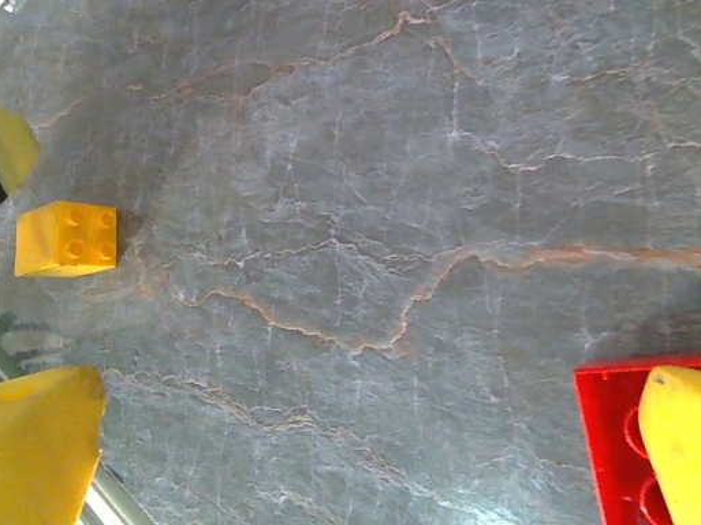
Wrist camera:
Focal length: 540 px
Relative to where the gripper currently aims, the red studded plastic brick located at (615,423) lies 60 millimetres to the right and 37 millimetres down.
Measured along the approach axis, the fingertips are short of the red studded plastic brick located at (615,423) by 25 millimetres.
